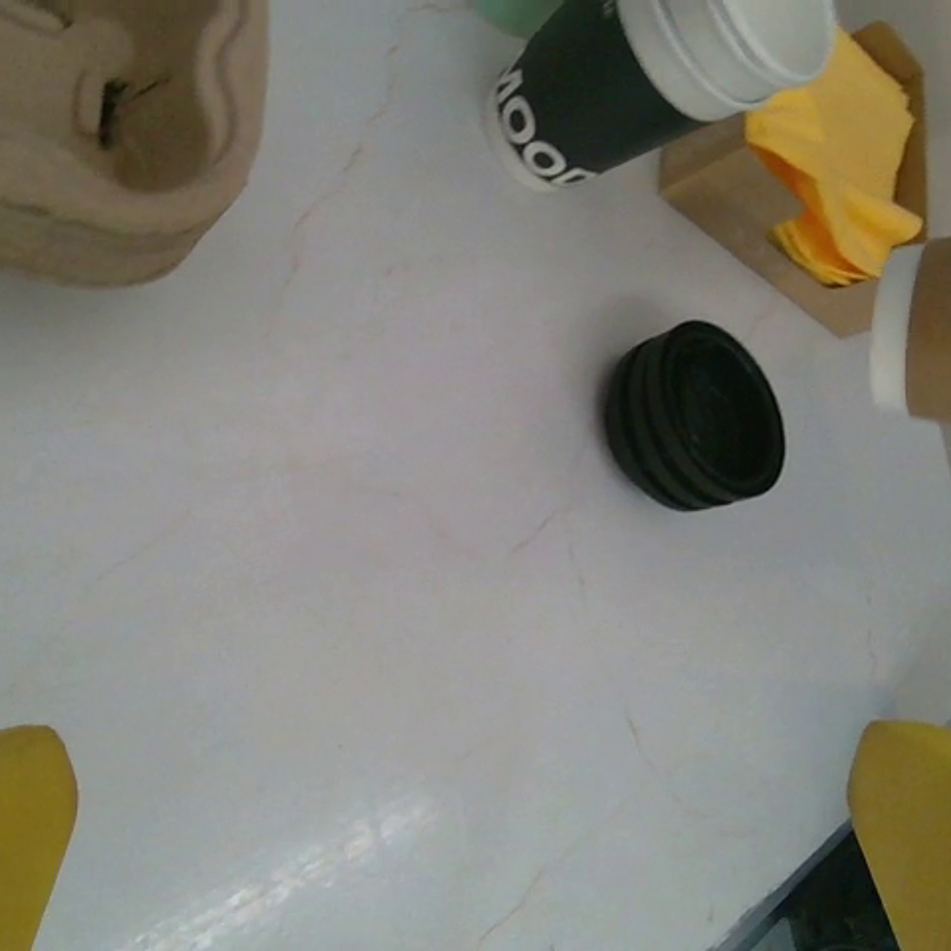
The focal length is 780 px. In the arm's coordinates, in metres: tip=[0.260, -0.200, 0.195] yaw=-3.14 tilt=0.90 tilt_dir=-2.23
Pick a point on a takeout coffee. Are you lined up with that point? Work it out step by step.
Takeout coffee: pixel (634, 80)
Where the gripper would land, going straight down: (97, 698)
Offset right in the picture ≈ 0.155 m
Offset up in the picture ≈ 0.229 m
Picture right, in the arm's axes = (cos(yaw), sin(yaw)) = (cos(-3.14), sin(-3.14)) = (-1.000, -0.002)
Picture up, in the arm's axes = (-sin(yaw), cos(yaw)) = (0.002, -1.000)
Move = offset right * picture right + offset up * picture up = 0.155 * (-1.000, -0.002) + 0.229 * (0.002, -1.000) = (-0.155, -0.229) m
New position = tip + move = (0.260, -0.200) + (-0.155, -0.229) = (0.105, -0.429) m
Length of the move = sqrt((-0.155)^2 + (-0.229)^2) = 0.277 m
Lined up (within 0.02 m)? 0.277 >= 0.02, so no
